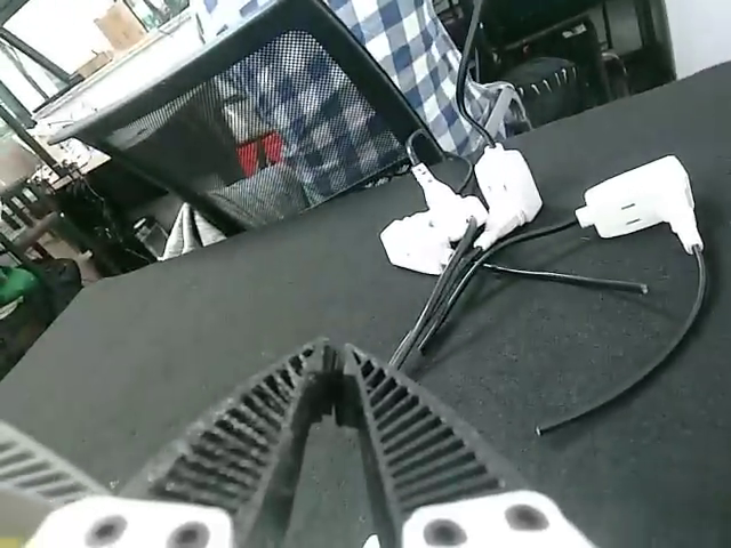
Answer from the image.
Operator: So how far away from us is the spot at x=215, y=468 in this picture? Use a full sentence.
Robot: Along the camera's viewing axis, the spot at x=215, y=468 is 8.8 centimetres out.
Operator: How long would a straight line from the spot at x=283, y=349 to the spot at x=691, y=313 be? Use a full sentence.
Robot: A straight line from the spot at x=283, y=349 to the spot at x=691, y=313 would be 24.4 centimetres long.
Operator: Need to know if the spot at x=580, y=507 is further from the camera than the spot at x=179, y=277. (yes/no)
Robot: No
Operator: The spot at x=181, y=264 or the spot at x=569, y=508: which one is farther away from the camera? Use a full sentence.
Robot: Measured from the camera, the farther of the spot at x=181, y=264 and the spot at x=569, y=508 is the spot at x=181, y=264.
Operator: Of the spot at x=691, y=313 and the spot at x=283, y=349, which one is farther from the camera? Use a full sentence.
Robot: Between the spot at x=283, y=349 and the spot at x=691, y=313, the more distant from the lens is the spot at x=283, y=349.
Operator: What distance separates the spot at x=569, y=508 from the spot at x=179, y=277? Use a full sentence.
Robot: Taking depth into account, the spot at x=569, y=508 and the spot at x=179, y=277 are 44.3 centimetres apart.
